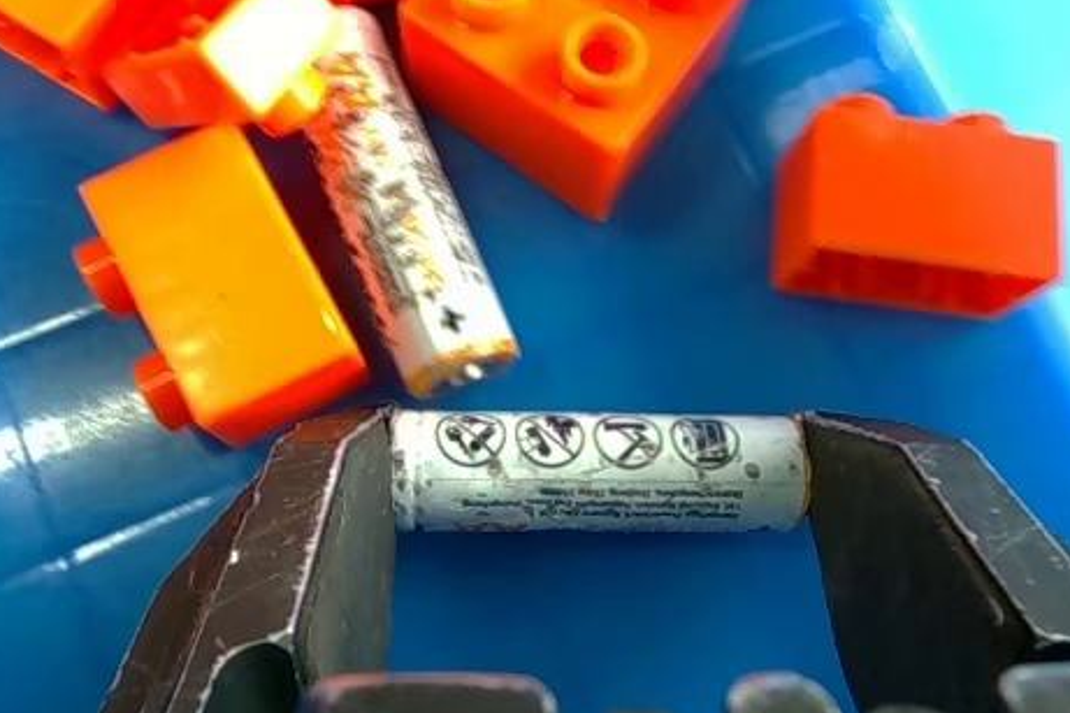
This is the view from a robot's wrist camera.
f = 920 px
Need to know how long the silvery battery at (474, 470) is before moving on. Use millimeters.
47 mm
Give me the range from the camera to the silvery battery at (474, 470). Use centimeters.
10.4 cm
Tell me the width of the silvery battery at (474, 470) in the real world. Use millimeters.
13 mm
